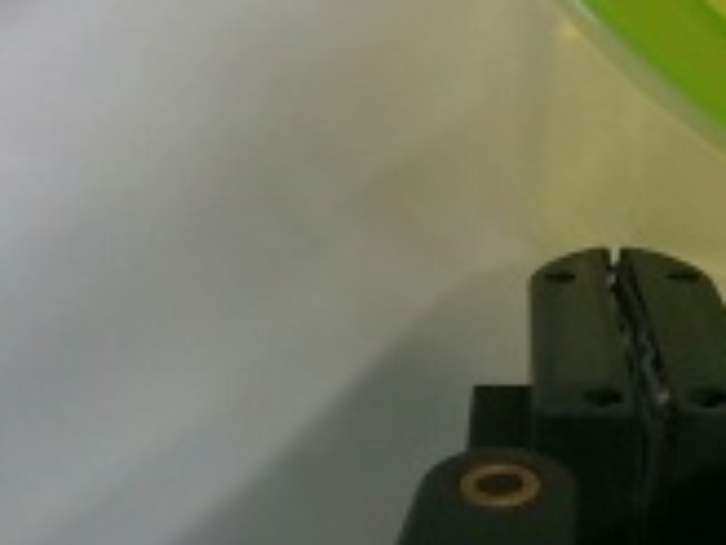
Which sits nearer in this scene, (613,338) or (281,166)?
(613,338)

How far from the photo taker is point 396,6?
14.3 centimetres

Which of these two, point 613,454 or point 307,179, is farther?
point 307,179

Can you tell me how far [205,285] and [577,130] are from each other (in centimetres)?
5.3

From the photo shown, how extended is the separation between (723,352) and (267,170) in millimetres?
68

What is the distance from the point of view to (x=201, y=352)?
11.9 cm

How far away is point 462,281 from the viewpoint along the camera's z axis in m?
0.126

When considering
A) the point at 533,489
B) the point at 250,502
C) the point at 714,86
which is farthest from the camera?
the point at 714,86

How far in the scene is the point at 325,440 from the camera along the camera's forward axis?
0.380 ft

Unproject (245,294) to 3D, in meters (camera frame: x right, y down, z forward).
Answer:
(-0.014, 0.003, 0.123)

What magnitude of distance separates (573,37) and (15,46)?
0.247ft

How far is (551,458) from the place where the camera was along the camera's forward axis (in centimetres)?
7.8

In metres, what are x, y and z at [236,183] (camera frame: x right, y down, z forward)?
(-0.016, -0.011, 0.129)

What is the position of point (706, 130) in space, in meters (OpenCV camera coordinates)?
(0.050, -0.021, 0.135)

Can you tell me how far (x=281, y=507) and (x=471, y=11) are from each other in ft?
0.248

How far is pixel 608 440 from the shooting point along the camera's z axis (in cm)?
7.6

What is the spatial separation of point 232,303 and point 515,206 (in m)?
0.038

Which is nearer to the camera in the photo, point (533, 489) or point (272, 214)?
point (533, 489)

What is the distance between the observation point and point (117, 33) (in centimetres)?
13.7

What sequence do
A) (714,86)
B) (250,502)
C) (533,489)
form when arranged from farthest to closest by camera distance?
(714,86), (250,502), (533,489)

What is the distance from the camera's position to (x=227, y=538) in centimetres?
11.0

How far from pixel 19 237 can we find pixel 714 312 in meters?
0.082

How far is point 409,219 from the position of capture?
5.08 inches
